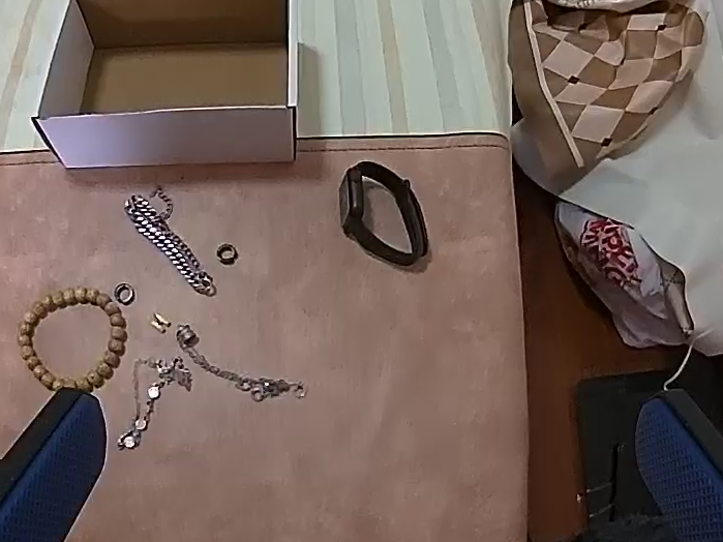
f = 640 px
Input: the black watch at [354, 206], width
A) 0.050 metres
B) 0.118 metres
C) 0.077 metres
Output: C
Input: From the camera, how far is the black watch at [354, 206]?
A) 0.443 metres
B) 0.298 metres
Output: A
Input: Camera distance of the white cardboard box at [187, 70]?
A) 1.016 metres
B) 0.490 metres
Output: B
